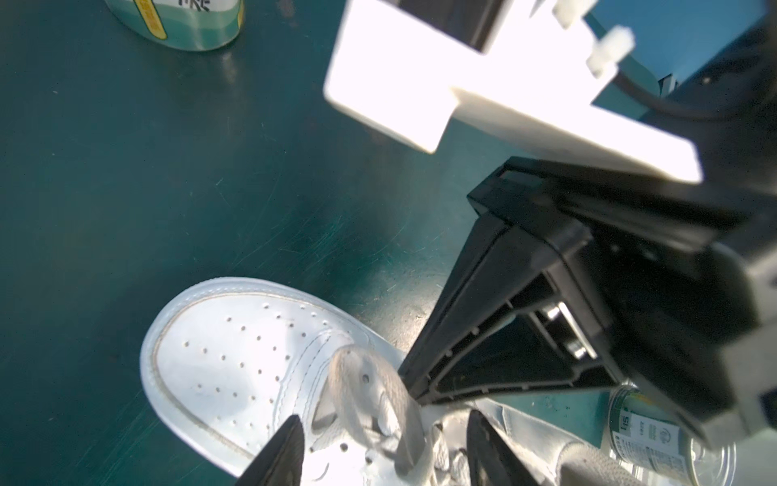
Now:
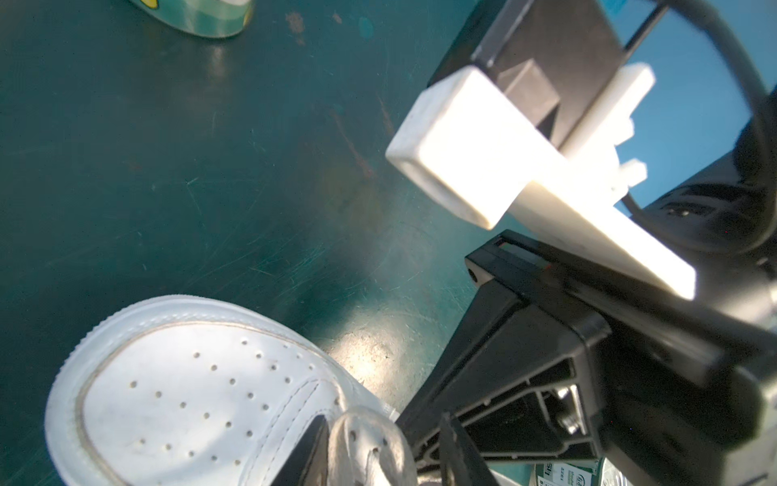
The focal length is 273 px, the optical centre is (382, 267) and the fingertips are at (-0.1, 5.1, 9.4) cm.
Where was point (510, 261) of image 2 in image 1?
[505, 189]
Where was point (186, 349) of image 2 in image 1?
[221, 315]
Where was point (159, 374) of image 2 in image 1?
[203, 336]
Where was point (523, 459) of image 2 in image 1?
[535, 389]
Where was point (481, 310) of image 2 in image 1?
[473, 245]
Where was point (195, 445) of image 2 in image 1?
[236, 388]
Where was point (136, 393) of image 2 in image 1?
[189, 350]
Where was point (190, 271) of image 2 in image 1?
[229, 258]
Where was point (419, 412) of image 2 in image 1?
[420, 350]
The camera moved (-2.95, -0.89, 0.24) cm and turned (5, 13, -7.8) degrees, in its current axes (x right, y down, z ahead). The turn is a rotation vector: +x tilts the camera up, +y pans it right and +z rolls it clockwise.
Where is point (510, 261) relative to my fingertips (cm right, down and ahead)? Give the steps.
Same point in image 1: (505, 189)
Lens distortion: small
Without the rotation = (505, 189) rotated by (-5, -13, 7.8) degrees = (442, 231)
Shift in x = 442 - 510 = -68 px
Pixels from centre = 442 - 382 = 60 px
Depth = (focal length * move right - pixels from centre * move ahead) / shift = (273 * (-2.95) - 60 * 0.24) / (-68) = (-805.35 - 14.4) / (-68) = -819.75 / (-68) = 12.1 cm
Right of the camera = (x - centre x) * depth / focal length = (510 - 382) * 12.1 / 273 = 5.7 cm
Down from the camera = (y - centre y) * depth / focal length = (261 - 267) * 12.1 / 273 = -0.3 cm
Offset = (right, down, depth) - fingertips = (5.7, -0.3, 12.1) - (-0.1, 5.1, 9.4) = (5.8, -5.4, 2.7) cm
Is that point where the fingertips would close? no
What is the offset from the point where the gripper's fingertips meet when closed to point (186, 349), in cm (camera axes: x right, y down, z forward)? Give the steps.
Same point in image 1: (221, 315)
Lens distortion: small
Without the rotation = (221, 315) rotated by (-5, -13, 7.8) degrees = (110, 320)
Shift in x = 110 - 186 = -76 px
Pixels from centre = 110 - 382 = -272 px
Depth = (focal length * move right - pixels from centre * move ahead) / shift = (273 * (-2.95) - (-272) * 0.24) / (-76) = (-805.35 - (-65.28)) / (-76) = -740.07 / (-76) = 9.7 cm
Right of the camera ~ -7.0 cm
Down from the camera ~ 2.7 cm
Offset = (right, down, depth) - fingertips = (-7.0, 2.7, 9.7) - (-0.1, 5.1, 9.4) = (-6.9, -2.4, 0.3) cm
Is that point where the fingertips would close? no
